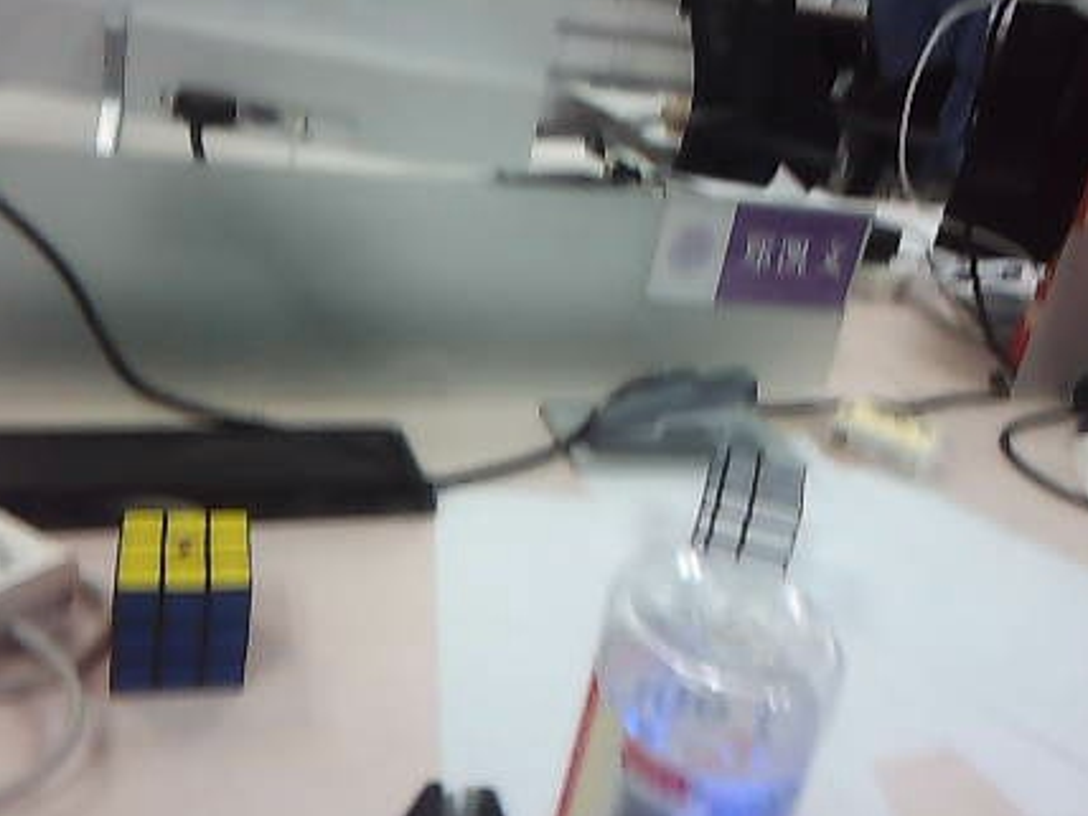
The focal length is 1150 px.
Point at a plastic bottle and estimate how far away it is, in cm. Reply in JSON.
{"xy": [720, 664], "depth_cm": 28.9}
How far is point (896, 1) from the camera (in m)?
3.548
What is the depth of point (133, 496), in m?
0.644
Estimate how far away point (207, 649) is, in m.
0.521
